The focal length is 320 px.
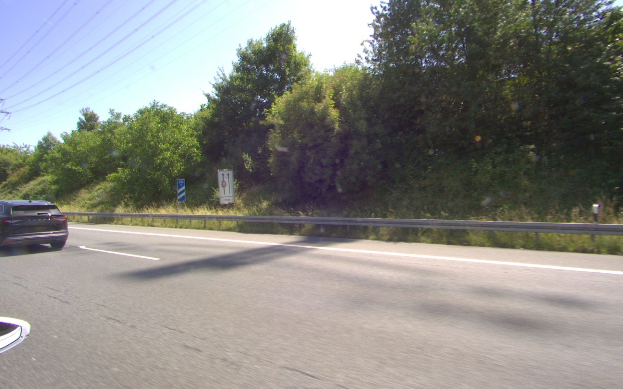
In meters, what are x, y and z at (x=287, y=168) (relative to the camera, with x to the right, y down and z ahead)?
(-1.43, -1.79, 18.71)

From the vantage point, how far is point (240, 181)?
84.4 feet

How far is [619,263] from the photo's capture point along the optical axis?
770 cm

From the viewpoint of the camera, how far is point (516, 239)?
10488 millimetres

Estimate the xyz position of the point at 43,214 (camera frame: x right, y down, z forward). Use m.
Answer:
(-8.26, 0.42, 9.81)

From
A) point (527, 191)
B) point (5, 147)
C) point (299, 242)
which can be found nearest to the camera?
point (299, 242)

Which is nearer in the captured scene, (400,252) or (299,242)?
(400,252)

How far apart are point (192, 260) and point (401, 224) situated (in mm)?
7765

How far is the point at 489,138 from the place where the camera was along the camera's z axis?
16967 millimetres

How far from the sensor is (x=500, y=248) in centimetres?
1026

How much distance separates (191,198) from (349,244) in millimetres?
17332

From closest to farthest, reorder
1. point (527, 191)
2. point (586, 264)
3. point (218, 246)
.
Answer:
1. point (586, 264)
2. point (218, 246)
3. point (527, 191)

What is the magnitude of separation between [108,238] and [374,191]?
13.2 metres

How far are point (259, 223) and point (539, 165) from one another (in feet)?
46.0

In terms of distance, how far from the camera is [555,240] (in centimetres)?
993

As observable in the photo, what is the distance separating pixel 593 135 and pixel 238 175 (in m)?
22.6

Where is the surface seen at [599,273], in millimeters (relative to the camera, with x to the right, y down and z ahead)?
(5984, 1459, 6631)

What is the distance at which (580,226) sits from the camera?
31.1 ft

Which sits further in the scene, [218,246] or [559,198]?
[559,198]

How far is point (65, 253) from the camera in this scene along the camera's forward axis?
31.7 feet

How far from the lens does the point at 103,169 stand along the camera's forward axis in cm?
3930

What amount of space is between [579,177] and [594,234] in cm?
580

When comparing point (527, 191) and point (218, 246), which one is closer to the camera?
point (218, 246)
